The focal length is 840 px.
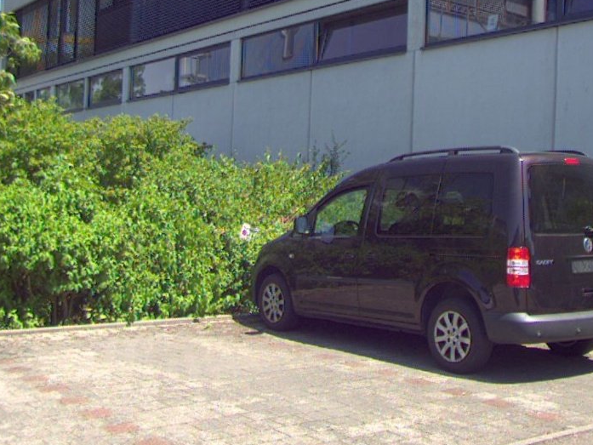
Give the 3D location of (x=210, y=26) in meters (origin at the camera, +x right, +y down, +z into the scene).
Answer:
(-2.05, -4.45, 19.60)

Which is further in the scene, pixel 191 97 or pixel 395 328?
pixel 191 97

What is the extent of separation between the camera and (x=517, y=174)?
673cm

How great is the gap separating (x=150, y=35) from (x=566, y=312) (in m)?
17.2

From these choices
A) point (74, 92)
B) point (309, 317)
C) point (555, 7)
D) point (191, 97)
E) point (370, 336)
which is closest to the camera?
point (370, 336)

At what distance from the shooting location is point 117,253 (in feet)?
31.3

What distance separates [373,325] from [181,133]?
960 centimetres

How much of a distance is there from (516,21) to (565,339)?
613 cm

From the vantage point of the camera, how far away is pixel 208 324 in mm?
9010

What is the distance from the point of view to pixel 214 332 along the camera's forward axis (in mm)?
8693

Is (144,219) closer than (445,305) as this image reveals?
No

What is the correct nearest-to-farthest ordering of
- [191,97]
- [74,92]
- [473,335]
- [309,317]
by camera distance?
[473,335] → [309,317] → [191,97] → [74,92]

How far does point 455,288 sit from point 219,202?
583 centimetres

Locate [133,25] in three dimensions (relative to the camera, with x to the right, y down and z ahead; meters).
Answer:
(-4.62, -5.32, 23.32)

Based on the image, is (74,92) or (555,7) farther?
(74,92)

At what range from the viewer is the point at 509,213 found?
268 inches

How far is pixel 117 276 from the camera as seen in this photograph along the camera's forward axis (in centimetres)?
938

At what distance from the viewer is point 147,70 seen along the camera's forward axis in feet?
77.5

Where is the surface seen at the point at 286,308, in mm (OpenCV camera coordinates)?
(-112, 881, 9060)

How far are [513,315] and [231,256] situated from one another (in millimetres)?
4586

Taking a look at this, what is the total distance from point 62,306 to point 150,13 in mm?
14568

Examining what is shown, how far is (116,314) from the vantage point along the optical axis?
30.3ft

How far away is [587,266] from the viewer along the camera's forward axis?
24.4 feet
